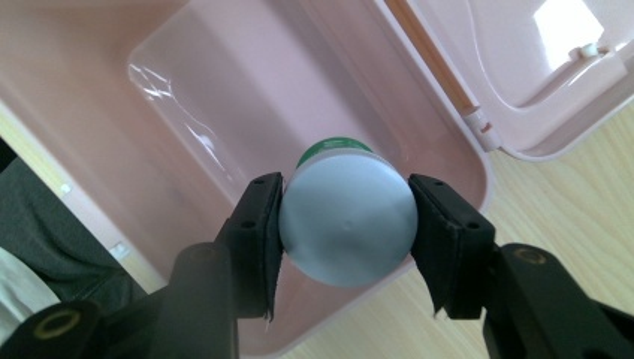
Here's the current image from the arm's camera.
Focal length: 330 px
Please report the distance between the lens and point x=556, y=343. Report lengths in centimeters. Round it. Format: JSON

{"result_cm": 5}

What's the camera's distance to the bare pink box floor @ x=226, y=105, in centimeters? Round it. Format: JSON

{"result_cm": 26}

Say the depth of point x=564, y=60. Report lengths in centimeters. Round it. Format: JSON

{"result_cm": 17}

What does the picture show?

A black gripper holds a container with a pale round top over a pink plastic box on a light wooden surface.

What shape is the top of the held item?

Round, like a disc

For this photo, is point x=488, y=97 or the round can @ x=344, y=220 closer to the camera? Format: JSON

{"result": "round can @ x=344, y=220"}

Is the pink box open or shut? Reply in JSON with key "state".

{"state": "open"}

